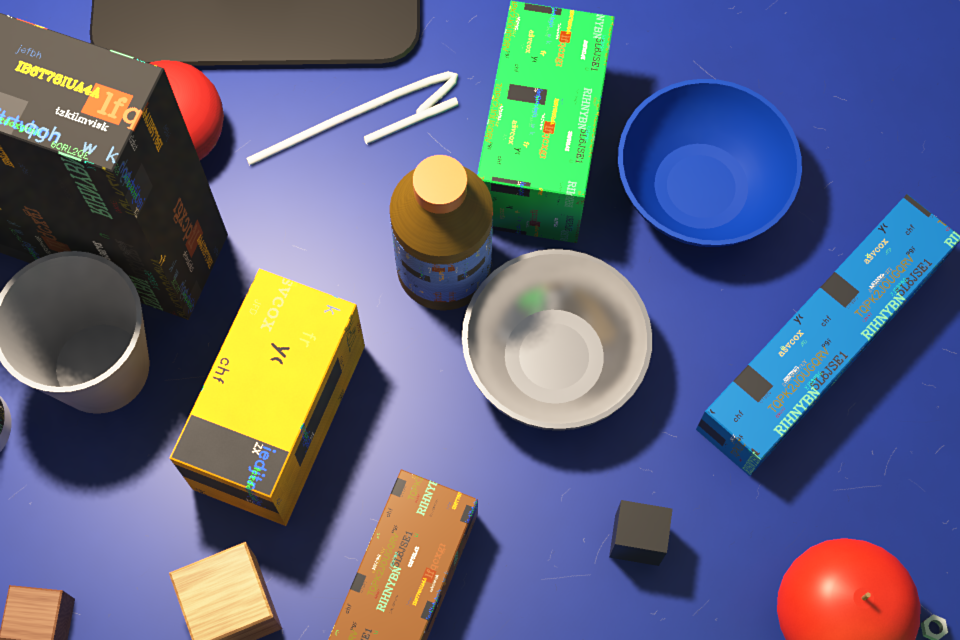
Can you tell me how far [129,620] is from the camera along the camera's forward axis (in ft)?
2.906

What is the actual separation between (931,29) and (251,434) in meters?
0.534

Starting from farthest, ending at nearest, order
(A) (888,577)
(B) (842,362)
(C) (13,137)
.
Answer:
(B) (842,362), (A) (888,577), (C) (13,137)

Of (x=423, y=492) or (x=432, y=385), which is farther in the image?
(x=432, y=385)

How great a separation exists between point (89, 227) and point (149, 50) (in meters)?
0.202

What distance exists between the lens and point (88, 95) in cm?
76.1

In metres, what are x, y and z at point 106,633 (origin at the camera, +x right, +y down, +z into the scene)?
(-0.217, 0.182, 0.883)

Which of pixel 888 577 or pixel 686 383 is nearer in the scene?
pixel 888 577

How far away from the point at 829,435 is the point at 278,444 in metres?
0.335

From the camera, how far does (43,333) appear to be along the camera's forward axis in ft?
2.998

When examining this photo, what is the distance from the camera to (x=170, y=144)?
813 mm

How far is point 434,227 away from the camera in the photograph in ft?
2.813

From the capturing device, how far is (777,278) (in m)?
0.961

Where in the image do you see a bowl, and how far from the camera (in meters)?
[709, 162], 0.984 meters

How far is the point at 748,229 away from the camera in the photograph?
0.950m

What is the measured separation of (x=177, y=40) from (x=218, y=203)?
0.119 m

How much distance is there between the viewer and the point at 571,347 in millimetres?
940

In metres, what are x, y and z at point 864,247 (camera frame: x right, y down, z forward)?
(0.234, -0.044, 0.925)
